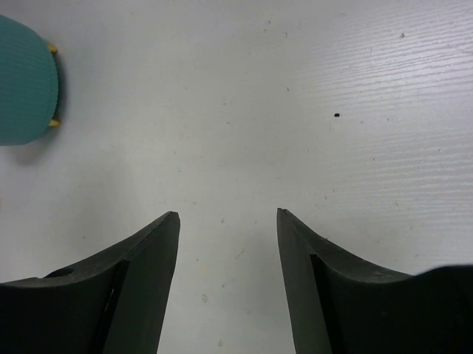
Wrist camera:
Operator: whats the distance to the round teal plastic organiser bowl at pixel (28, 71) from the gripper fingers
Robot: 294 mm
